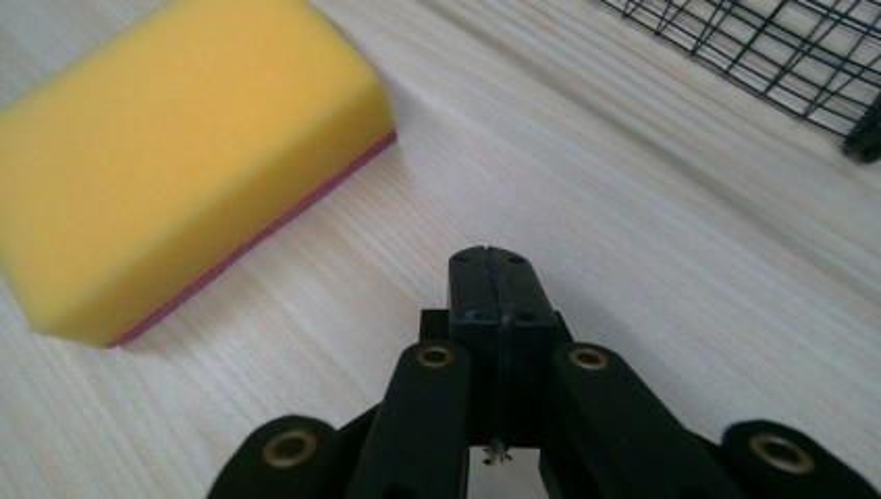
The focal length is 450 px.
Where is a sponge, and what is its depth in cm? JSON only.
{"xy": [194, 132], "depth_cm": 12.1}
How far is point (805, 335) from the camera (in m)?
0.121
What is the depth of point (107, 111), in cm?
12.6
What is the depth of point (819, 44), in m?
0.146
